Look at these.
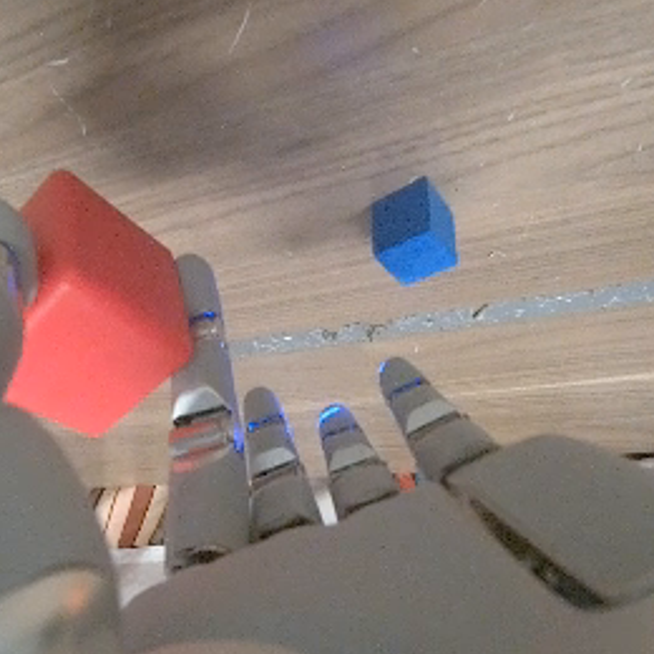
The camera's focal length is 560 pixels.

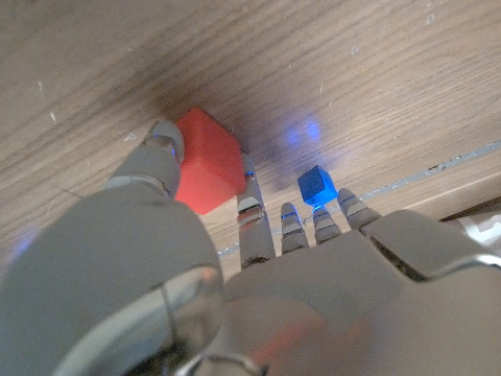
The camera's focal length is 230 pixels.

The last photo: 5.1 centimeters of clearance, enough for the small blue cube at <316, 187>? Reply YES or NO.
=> YES.
